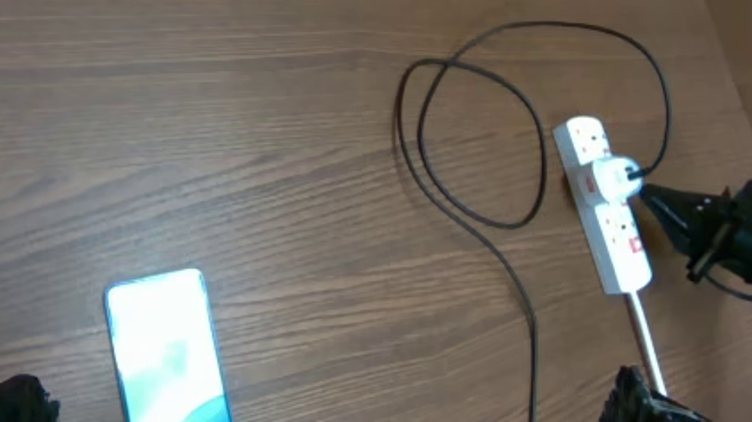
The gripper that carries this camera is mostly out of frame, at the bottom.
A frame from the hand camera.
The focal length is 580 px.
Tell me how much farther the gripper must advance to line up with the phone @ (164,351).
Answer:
11in ahead.
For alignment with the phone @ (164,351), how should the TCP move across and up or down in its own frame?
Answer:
Go 5in to the left and 9in down.
